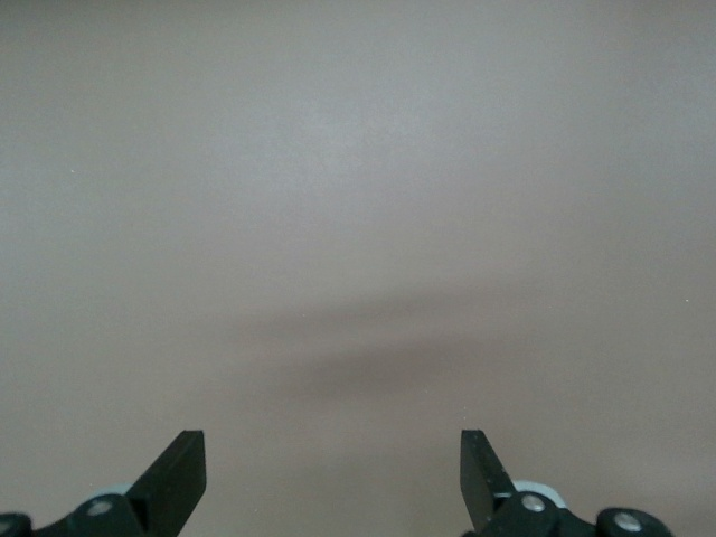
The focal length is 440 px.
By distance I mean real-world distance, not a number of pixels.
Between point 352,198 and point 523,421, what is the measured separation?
39.5cm

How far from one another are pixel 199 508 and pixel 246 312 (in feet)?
1.017

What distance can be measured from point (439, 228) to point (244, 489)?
0.468 metres

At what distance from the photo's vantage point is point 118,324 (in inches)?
23.18

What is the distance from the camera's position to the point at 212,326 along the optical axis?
0.590m

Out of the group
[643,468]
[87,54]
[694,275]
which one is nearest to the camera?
[87,54]

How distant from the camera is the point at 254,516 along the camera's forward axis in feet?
2.093

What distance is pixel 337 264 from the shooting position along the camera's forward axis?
577mm

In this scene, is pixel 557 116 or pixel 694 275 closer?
pixel 557 116

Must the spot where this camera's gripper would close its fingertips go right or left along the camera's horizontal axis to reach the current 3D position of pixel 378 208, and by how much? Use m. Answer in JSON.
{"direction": "right", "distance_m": 0.033}

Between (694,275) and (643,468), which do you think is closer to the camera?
(694,275)

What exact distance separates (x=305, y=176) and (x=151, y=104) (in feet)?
0.697

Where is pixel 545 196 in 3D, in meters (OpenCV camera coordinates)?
(0.240, -0.101, 0.564)

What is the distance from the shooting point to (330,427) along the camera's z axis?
2.020ft

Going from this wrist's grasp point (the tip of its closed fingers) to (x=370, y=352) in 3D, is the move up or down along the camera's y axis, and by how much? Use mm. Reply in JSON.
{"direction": "down", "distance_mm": 47}

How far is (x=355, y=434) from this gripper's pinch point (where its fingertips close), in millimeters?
484

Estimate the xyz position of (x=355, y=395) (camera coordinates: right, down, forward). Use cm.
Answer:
(-0.9, 17.1, 60.8)

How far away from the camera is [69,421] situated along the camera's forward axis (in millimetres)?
611

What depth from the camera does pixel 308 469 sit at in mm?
626

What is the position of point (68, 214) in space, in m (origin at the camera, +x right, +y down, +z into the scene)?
(-0.384, -0.078, 0.563)

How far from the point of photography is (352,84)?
539 mm

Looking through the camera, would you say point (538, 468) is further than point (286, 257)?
Yes

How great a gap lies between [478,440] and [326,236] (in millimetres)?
452

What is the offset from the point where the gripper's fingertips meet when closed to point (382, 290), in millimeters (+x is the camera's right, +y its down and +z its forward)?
(38, -40, 419)

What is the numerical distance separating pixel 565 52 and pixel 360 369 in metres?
0.486

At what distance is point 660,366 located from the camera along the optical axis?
1.978 feet

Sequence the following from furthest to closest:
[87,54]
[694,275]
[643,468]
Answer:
[643,468] → [694,275] → [87,54]
